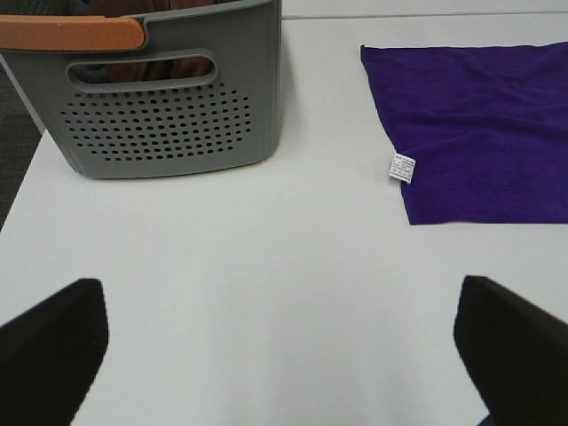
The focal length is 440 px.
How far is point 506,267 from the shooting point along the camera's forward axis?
16.05 inches

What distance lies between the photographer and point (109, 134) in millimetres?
424

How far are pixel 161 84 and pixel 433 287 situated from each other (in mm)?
300

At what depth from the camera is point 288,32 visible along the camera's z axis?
67.2 centimetres

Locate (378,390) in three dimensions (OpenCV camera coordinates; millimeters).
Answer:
(74, 151, 339)

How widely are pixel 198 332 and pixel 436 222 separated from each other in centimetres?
25.1

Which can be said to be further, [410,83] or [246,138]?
[410,83]

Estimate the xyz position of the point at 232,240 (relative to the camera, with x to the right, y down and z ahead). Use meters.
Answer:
(-0.048, 0.046, 0.429)

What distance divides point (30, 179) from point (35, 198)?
0.029 metres

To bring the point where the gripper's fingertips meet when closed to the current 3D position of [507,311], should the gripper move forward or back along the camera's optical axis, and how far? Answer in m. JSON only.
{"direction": "back", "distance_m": 0.022}

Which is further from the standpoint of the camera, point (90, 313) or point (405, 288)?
point (405, 288)

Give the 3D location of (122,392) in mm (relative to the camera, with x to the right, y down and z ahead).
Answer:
(-123, 153, 340)

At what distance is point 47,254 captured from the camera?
1.380 feet

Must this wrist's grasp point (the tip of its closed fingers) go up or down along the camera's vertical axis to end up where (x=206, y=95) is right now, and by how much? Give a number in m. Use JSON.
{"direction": "up", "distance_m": 0.122}

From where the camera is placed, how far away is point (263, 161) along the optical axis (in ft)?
1.634

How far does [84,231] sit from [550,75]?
1.997 ft

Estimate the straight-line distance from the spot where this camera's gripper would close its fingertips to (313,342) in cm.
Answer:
26.1

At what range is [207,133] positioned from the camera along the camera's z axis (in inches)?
17.31

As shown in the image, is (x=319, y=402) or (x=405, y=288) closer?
(x=319, y=402)

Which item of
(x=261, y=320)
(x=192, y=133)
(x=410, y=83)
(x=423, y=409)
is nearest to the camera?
(x=423, y=409)

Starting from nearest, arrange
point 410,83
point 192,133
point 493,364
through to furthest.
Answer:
1. point 493,364
2. point 192,133
3. point 410,83

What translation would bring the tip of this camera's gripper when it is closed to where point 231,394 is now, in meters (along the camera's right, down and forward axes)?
(-0.039, 0.122, 0.217)

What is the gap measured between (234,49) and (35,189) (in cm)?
27.3

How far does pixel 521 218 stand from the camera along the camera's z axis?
44.2 centimetres

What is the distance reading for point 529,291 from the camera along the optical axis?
0.392 meters

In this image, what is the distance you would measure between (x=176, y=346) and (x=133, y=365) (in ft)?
0.114

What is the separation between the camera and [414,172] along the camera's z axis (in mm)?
481
